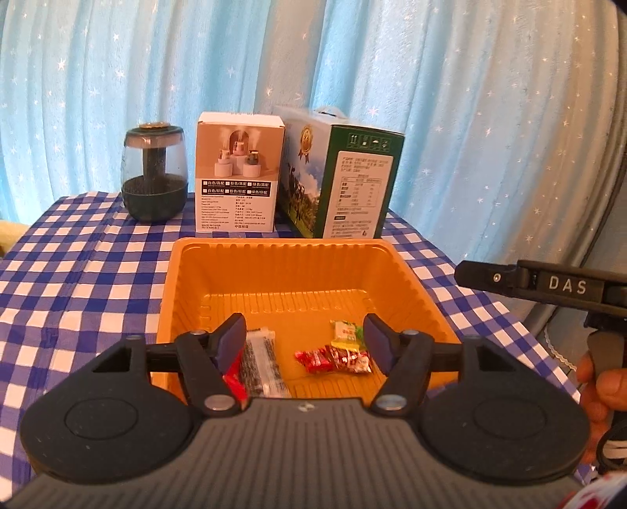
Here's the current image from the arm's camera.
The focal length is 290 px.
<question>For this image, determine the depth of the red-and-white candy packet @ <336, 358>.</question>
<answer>27.8 cm</answer>
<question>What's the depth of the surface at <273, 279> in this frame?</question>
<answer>35.4 cm</answer>
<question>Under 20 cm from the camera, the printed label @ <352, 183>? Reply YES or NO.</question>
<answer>NO</answer>
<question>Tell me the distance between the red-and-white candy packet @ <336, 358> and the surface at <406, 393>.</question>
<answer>22.9 cm</answer>
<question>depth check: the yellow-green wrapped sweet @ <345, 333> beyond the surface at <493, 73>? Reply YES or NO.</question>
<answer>NO</answer>
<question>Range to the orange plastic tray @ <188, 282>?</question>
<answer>29.3 cm</answer>
